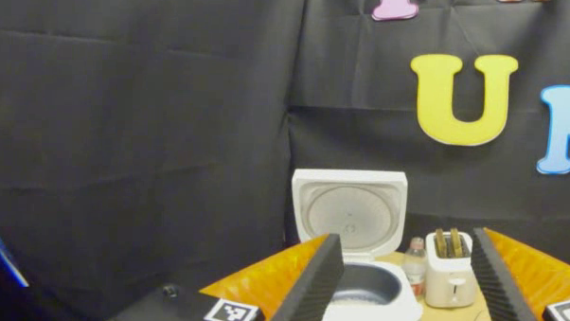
Give the depth of point (255, 222) relative to the camera. I need it in centimeters.
117.4 cm
Point (401, 148) closer than 59 cm to the lens? Write 1 for yes and 0 for no.
0
I'd like the distance from the camera to point (205, 283). I need it in centimeters.
101.9 cm
Tell me the distance from the viewpoint to point (535, 223). I need it in centimeters.
71.7 cm
How far away from the viewer does point (286, 168) sit (centimeters)?
127.8 cm
When you look at this picture and think about how far things are from the camera, which would you say is nearer, point (481, 173) or point (408, 148)?
Point (481, 173)
how far is it point (401, 148) to point (205, 283)
I need it in centimeters.
91.6 cm
Determine the distance from point (481, 173) to point (286, 168). I need it in centimeters.
76.2 cm
